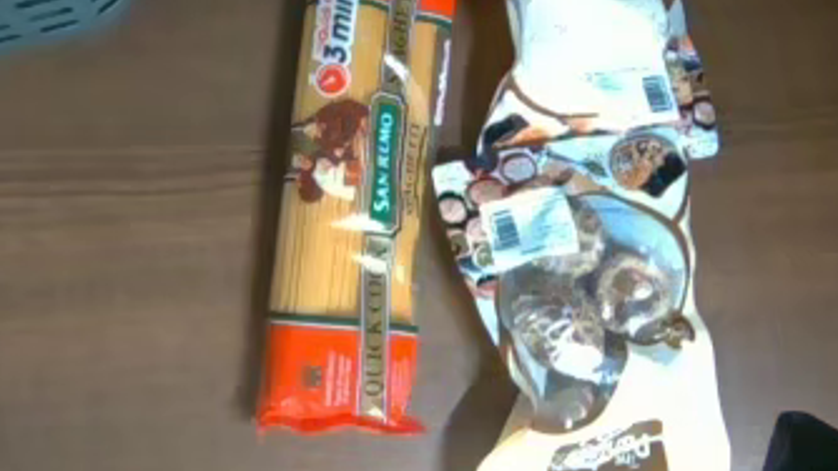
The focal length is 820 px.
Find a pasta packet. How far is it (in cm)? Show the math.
Pixel: (563, 204)
Edges: (436, 201), (687, 165)
Span in pixels = sqrt((687 - 436)**2 + (201 - 165)**2) = 254 px
Actual span ~ 15.3 cm
Distance = focal length * actual span / span in pixels = 820 * 15.3 / 254 = 49.4 cm
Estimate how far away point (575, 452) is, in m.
0.444
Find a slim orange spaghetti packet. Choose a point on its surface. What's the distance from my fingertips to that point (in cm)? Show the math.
Where the fingertips would meet: pixel (362, 451), depth ~ 9.5 cm
Slim orange spaghetti packet: pixel (375, 53), depth ~ 46.1 cm
Forward = object depth - fingertip depth = 46.1 - 9.5 = 36.6 cm
Right of the fingertips ~ 0.6 cm
Down from the fingertips ~ -9.1 cm
Distance = sqrt(forward**2 + right**2 + down**2) = sqrt(36.6**2 + 0.6**2 + (-9.1)**2) = 37.7 cm
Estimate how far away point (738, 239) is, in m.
0.506
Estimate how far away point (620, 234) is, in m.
0.469
